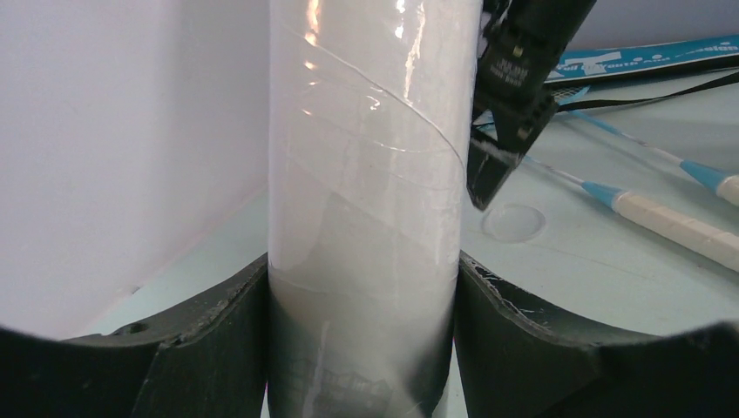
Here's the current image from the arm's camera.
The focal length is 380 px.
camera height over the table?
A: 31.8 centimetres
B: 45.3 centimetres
A

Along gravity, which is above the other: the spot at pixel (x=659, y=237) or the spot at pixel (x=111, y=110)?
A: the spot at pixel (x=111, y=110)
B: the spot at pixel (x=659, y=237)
A

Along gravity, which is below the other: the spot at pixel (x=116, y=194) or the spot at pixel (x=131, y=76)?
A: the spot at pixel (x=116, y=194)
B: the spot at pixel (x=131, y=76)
A

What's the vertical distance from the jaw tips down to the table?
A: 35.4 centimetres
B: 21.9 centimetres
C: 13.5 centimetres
B

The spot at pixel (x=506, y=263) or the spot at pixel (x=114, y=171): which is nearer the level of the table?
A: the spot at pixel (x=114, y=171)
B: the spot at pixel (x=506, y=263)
B

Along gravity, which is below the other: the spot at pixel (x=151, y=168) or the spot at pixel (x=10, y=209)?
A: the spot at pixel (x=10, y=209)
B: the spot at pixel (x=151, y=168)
B

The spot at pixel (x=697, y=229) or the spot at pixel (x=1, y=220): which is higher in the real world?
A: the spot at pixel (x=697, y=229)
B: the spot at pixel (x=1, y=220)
B

